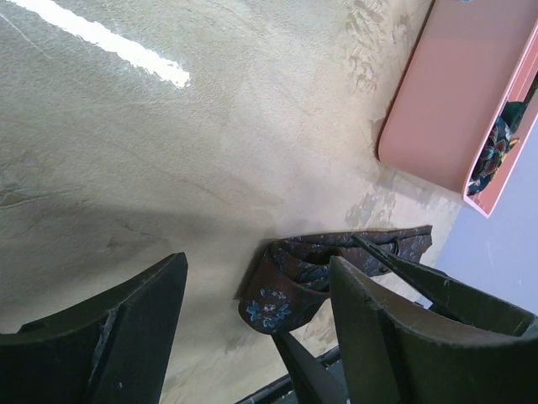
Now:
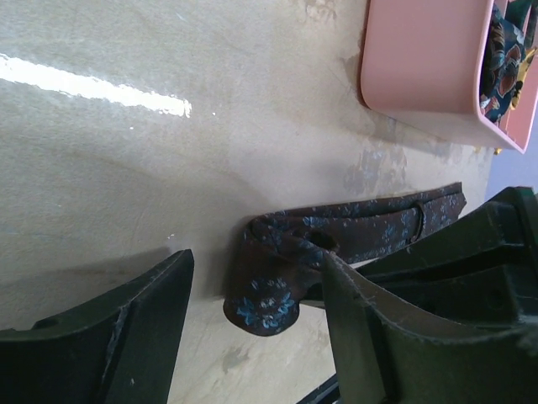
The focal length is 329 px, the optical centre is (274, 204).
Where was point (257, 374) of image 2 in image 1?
[245, 359]
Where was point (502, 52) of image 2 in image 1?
[492, 148]
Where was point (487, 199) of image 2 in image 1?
[448, 241]
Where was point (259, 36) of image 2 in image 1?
[320, 102]
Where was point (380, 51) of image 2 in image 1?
[402, 122]
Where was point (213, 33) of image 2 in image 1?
[292, 98]
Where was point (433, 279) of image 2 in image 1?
hidden
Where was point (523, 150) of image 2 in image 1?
[488, 215]
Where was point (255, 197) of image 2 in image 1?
[283, 222]
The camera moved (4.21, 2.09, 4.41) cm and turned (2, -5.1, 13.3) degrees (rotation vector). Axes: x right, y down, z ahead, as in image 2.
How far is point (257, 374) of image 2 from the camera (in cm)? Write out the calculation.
Match in image 1: (245, 359)
Lens distortion: small
Corrected for the turn = (245, 359) rotated by (-2, 5.1, -13.3) degrees = (312, 373)
Shift in x = 312 − 257 = 55 px
Pixels from centre = 312 − 274 = 38 px
Depth = (focal length × move right − pixels from centre × move ahead) ÷ shift = (329 × 4.21 − 38 × 4.41) ÷ 55 = (1385.09 − 167.58) ÷ 55 = 1217.51 ÷ 55 = 22.1 cm
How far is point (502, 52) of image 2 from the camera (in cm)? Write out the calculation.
Match in image 1: (492, 148)
Lens distortion: small
Corrected for the turn = (492, 148) rotated by (-2, 5.1, -13.3) degrees = (516, 102)
Shift in y = 102 − 52 = 50 px
Pixels from centre = 102 − 204 = -102 px
Depth = (focal length × move down − pixels from centre × move ahead) ÷ shift = (329 × 2.09 − (-102) × 4.41) ÷ 50 = (687.61 − (-449.82)) ÷ 50 = 1137.43 ÷ 50 = 22.7 cm
